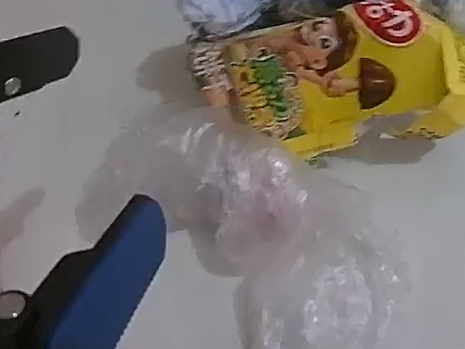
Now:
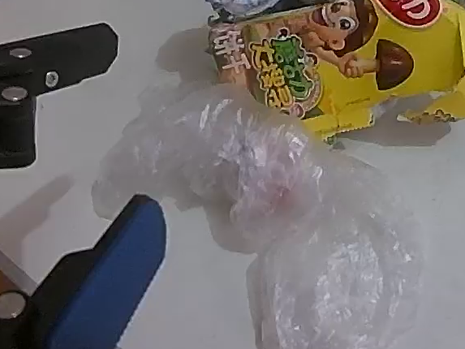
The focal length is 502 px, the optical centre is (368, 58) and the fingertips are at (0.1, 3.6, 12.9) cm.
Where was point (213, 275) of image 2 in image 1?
[199, 299]
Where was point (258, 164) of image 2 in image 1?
[242, 188]
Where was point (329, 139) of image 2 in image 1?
[313, 158]
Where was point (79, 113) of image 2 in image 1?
[60, 134]
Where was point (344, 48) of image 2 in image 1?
[325, 67]
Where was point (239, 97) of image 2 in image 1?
[221, 120]
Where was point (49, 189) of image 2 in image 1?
[20, 203]
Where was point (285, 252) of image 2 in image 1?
[272, 275]
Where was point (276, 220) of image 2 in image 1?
[262, 244]
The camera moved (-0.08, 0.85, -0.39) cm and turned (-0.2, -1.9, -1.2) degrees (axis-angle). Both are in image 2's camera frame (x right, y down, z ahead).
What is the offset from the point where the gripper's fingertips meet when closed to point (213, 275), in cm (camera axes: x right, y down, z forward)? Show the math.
In image 1: (199, 299)
Lens distortion: too large to triangulate
Estimated depth ≈ 22.1 cm
Right of the camera ≈ -7.6 cm
Down from the camera ≈ 10.6 cm
From the fingertips = (right, down, depth) − fingertips = (-7.6, 10.6, 22.1) − (0.1, 3.6, 12.9) = (-7.7, 7.0, 9.2) cm
Would the fingertips close on that exact spot? no
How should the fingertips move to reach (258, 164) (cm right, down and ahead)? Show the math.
In image 1: (242, 188)
Lens distortion: too large to triangulate
Estimated depth ≈ 23.1 cm
Right of the camera ≈ -5.2 cm
Down from the camera ≈ 5.0 cm
From the fingertips = (right, down, depth) − fingertips = (-5.2, 5.0, 23.1) − (0.1, 3.6, 12.9) = (-5.3, 1.4, 10.2) cm
Would the fingertips close on that exact spot? no
